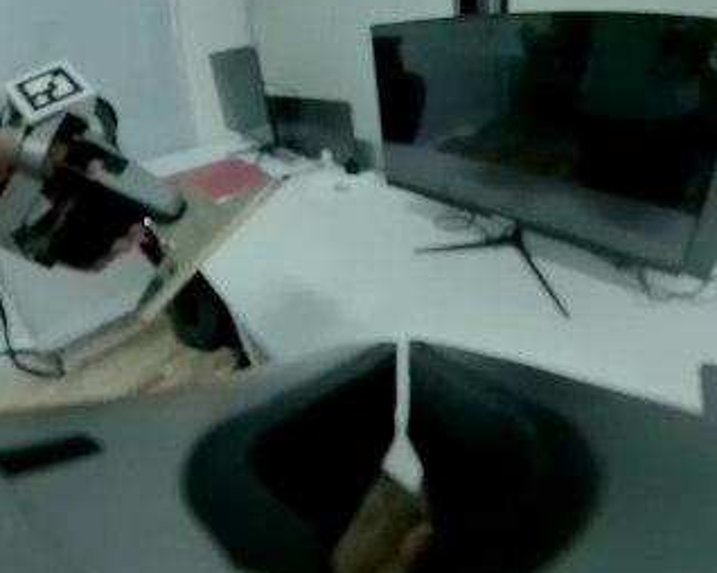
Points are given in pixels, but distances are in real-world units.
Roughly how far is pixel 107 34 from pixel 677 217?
209.8 cm

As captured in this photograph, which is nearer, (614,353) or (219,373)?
(614,353)

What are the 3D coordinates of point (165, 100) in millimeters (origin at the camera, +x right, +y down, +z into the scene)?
(-1021, -872, 1462)

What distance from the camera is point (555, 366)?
453mm

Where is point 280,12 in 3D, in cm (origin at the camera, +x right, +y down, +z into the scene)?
(-41.6, -125.1, 125.6)

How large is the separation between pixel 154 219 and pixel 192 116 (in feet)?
5.501

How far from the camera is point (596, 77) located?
31.8 cm

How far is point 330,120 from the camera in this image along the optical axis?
105.7cm

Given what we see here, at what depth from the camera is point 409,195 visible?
3.048ft

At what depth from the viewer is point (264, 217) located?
912 mm

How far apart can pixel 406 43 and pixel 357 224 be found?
0.443 metres

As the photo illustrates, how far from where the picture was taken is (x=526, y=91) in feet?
1.321

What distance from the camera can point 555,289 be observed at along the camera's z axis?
1.861 feet

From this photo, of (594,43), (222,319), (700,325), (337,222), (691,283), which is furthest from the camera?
(222,319)

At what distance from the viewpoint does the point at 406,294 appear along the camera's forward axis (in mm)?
617

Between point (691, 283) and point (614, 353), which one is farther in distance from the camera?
point (691, 283)

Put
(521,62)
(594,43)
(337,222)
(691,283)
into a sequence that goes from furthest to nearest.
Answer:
(337,222)
(691,283)
(521,62)
(594,43)

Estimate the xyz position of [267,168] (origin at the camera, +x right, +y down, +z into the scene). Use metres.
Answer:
(-0.363, -0.439, 1.250)

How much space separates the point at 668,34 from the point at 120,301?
2341mm

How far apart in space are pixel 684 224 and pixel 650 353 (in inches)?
7.87

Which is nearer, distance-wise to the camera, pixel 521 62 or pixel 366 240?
pixel 521 62

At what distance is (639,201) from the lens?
0.375m

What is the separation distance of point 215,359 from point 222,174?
823 millimetres
